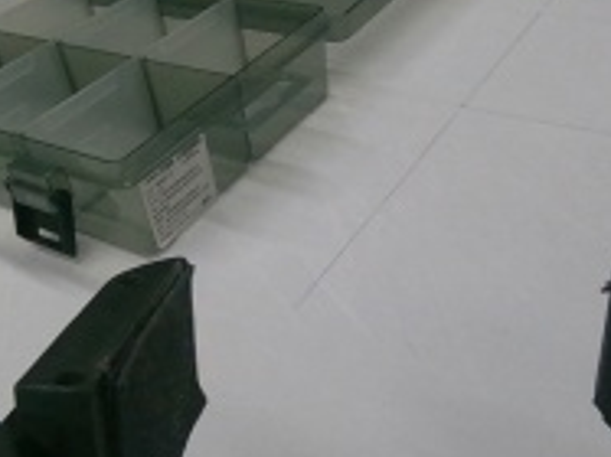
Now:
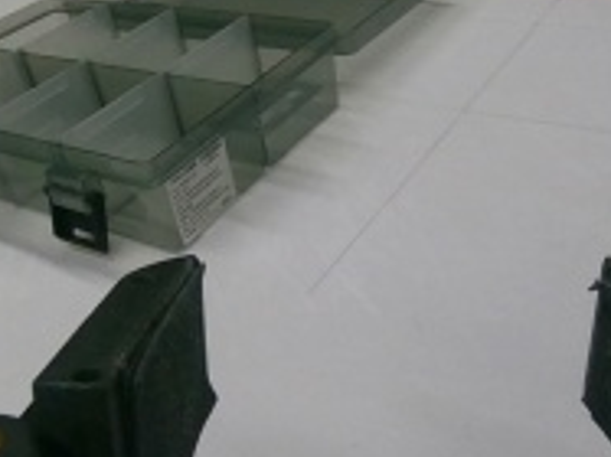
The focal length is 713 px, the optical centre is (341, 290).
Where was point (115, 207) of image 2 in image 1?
[85, 204]
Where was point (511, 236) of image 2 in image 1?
[513, 249]
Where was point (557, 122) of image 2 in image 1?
[561, 122]
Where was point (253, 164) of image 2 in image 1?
[235, 161]
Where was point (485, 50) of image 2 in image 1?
[484, 40]
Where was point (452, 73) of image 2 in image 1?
[450, 64]
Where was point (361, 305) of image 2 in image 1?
[351, 323]
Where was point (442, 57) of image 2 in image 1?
[439, 46]
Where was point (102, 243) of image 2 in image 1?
[69, 245]
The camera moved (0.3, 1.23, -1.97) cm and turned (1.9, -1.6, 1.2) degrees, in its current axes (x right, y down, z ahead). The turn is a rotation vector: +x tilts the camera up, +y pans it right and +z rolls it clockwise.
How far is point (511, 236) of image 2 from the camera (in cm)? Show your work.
In image 1: (513, 249)
Lens distortion: small
Without the rotation = (513, 249) rotated by (-1.9, 1.6, -1.2) degrees = (533, 269)
Shift in y = 269 - 236 = 33 px
Pixels from centre = 269 - 290 = -21 px
Depth = (focal length × move down - pixels from centre × move ahead) / shift = (713 × 1.23 - (-21) × (-1.97)) / 33 = (876.99 - 41.37) / 33 = 835.62 / 33 = 25.3 cm
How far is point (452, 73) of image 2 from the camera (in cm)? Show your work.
In image 1: (450, 64)
Lens distortion: small
Without the rotation = (450, 64) rotated by (-1.9, 1.6, -1.2) degrees = (465, 86)
Shift in x = 465 - 452 = 13 px
Pixels from centre = 465 - 341 = 124 px
Depth = (focal length × move right - pixels from centre × move ahead) / shift = (713 × 0.3 - 124 × (-1.97)) / 13 = (213.9 - (-244.28)) / 13 = 458.18 / 13 = 35.2 cm
